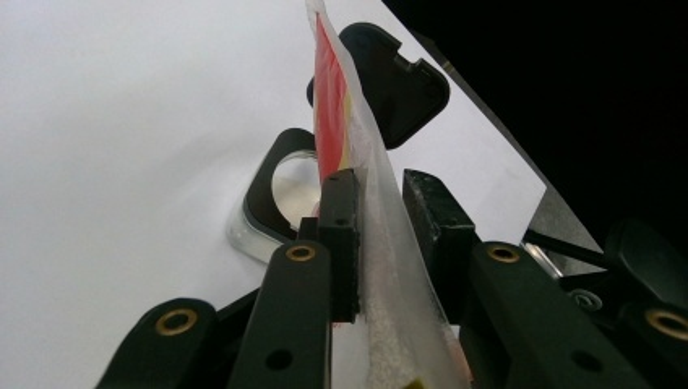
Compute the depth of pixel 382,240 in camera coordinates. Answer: about 3.3 inches
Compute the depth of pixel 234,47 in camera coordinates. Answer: about 12.9 inches
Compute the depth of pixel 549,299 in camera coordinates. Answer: about 2.4 inches
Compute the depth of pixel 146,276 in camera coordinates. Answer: about 9.5 inches
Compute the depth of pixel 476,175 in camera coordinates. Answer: about 16.4 inches
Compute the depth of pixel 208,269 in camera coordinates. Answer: about 10.2 inches
